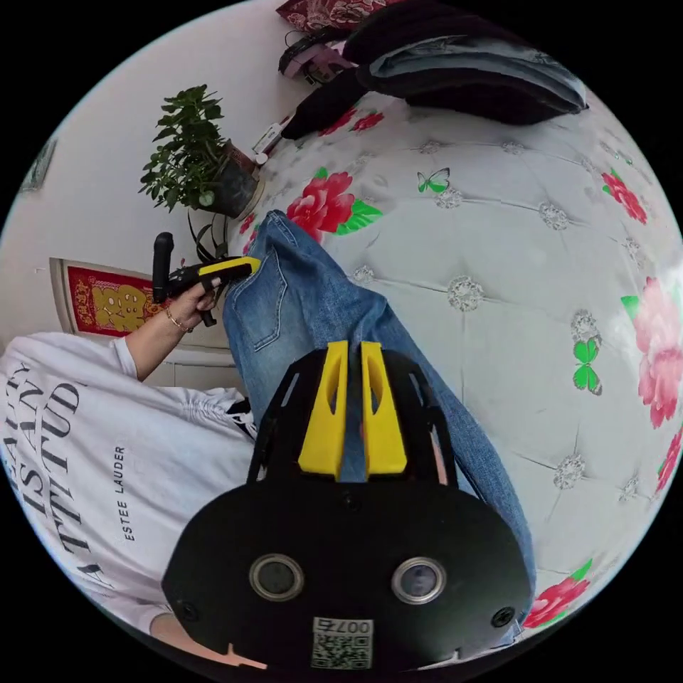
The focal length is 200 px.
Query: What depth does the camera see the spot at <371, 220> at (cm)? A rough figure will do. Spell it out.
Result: twenty-five centimetres
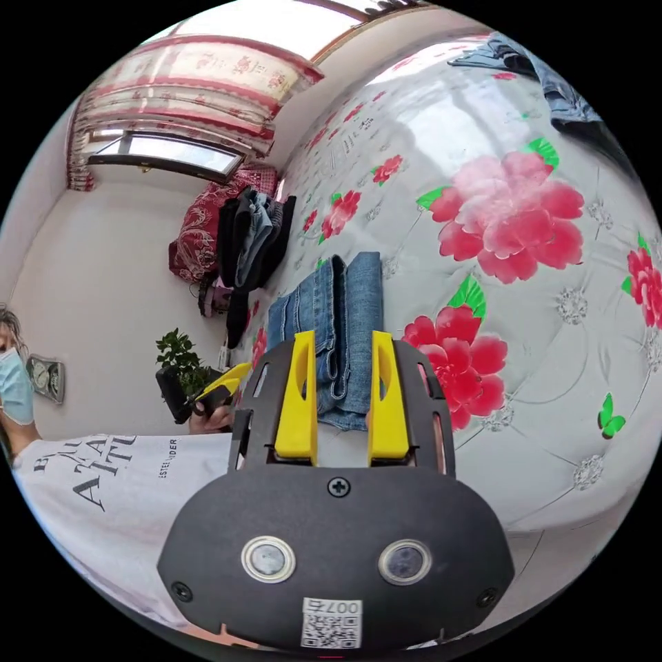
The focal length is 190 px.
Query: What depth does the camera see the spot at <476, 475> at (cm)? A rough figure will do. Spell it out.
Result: thirteen centimetres
